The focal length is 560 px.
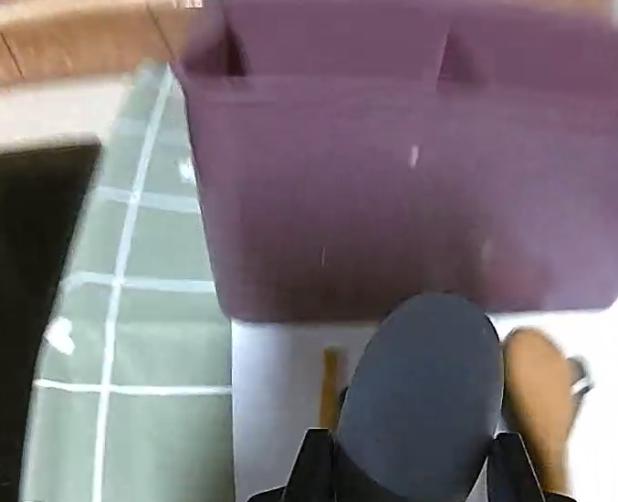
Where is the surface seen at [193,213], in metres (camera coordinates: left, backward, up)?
(0.055, -0.263, 0.018)

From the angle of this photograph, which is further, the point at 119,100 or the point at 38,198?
the point at 119,100

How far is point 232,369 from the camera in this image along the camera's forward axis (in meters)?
0.21

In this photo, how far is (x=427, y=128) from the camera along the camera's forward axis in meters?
0.15

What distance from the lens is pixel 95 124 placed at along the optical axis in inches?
12.13

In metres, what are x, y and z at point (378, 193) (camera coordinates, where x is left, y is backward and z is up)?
(-0.021, -0.169, 0.018)

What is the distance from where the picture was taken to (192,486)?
0.18 m

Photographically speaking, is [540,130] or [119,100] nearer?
[540,130]

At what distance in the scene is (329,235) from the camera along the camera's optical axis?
0.600ft

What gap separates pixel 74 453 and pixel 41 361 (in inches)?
1.65

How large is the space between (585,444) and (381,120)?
149 mm

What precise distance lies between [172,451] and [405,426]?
10.8cm

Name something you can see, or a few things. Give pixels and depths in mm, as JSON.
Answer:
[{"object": "slate-blue spoon", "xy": [417, 413], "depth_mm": 116}]

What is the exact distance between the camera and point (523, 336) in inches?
8.66

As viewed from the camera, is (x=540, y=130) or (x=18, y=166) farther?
(x=18, y=166)

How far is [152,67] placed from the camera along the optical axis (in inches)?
13.15

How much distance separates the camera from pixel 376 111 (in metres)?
0.15

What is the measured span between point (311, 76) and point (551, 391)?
15.9 cm
